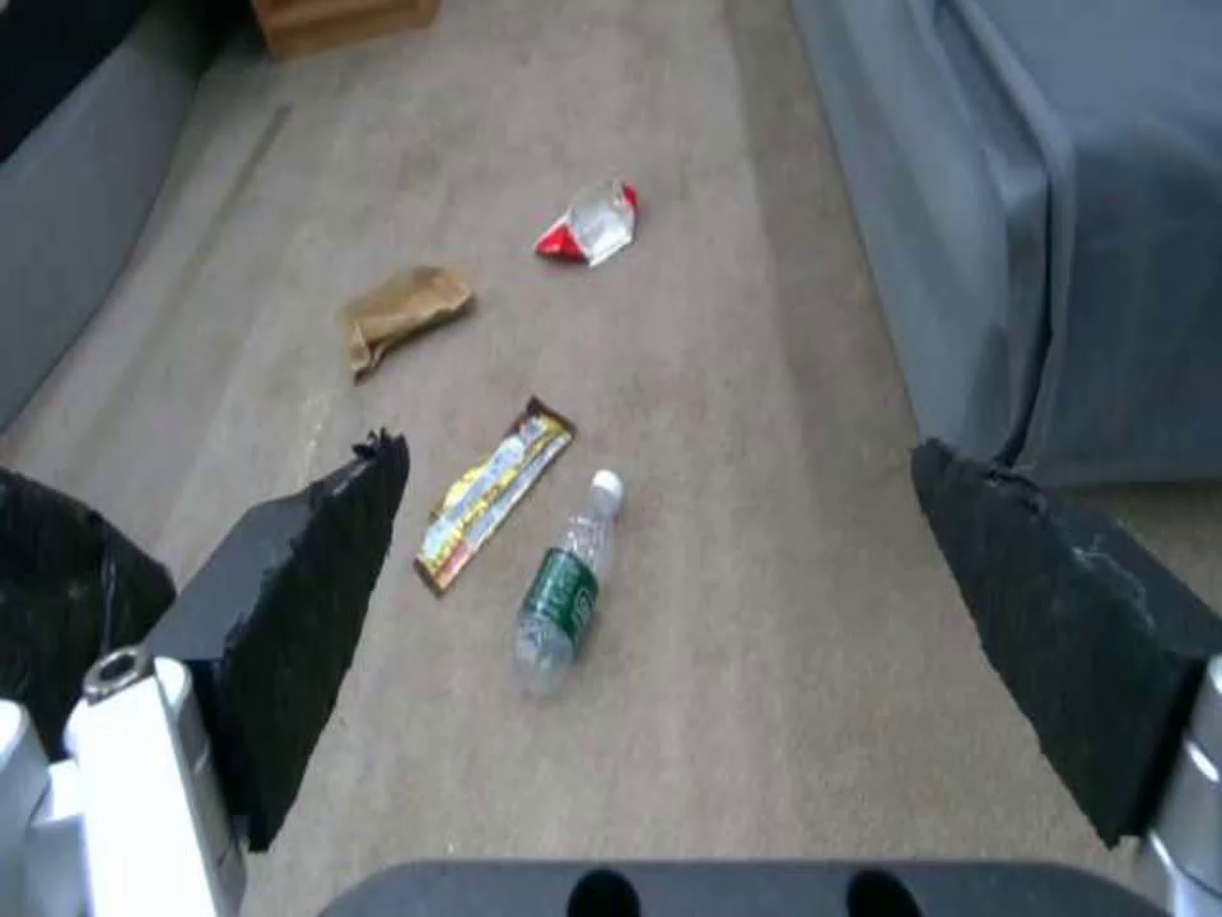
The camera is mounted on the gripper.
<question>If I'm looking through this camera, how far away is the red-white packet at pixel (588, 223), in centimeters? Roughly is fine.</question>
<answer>Roughly 88 centimeters.</answer>
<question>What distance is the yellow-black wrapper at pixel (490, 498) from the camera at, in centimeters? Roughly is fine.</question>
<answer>The yellow-black wrapper at pixel (490, 498) sits about 69 centimeters away.</answer>
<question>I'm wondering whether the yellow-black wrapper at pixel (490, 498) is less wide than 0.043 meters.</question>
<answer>nope</answer>
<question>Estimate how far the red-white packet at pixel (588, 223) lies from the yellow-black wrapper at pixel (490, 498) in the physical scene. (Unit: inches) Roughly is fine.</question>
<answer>Just about 14 inches.</answer>
